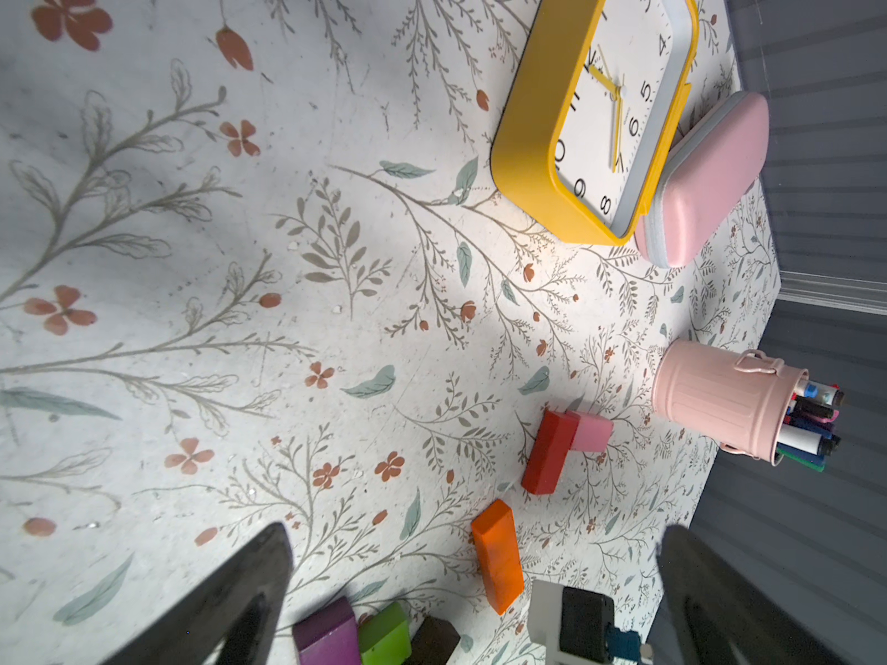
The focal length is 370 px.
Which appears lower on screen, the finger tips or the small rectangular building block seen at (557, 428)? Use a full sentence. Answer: The finger tips are lower in the photo.
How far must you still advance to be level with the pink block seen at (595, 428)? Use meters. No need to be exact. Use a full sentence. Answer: Depth-wise, along the approach, the pink block seen at (595, 428) lies in front of the fingers by 0.19 meters.
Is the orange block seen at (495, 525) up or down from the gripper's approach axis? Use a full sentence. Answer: For pointing at the orange block seen at (495, 525), the required vertical shift in the gripper's frame is down.
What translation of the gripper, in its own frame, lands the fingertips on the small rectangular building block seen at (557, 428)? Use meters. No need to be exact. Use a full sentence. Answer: In the gripper's own frame, the offset from the fingertips to the small rectangular building block seen at (557, 428) is 0.06 meters to the right, 0.10 meters down and 0.16 meters forward.
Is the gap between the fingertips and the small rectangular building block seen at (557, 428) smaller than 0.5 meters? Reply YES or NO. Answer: YES
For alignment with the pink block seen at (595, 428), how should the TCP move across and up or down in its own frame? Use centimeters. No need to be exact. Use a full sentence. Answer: Aligning the claw with the pink block seen at (595, 428) in the gripper's own frame takes 10 centimeters to the right and 12 centimeters down.
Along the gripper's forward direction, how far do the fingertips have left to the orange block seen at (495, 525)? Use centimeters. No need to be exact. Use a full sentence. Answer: Measured along the approach axis, the fingertips are short of the orange block seen at (495, 525) by 11 centimeters.
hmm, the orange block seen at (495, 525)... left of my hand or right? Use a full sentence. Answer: Relative to the gripper, the orange block seen at (495, 525) is on the right.
